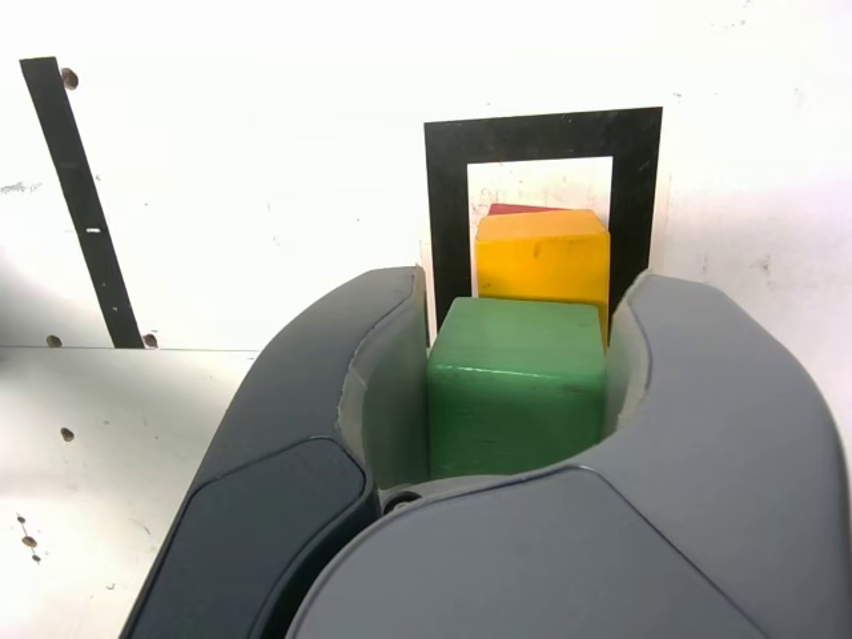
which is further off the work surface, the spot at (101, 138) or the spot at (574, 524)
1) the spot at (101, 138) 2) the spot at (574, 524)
2)
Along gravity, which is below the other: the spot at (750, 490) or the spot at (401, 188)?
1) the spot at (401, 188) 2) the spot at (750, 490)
1)
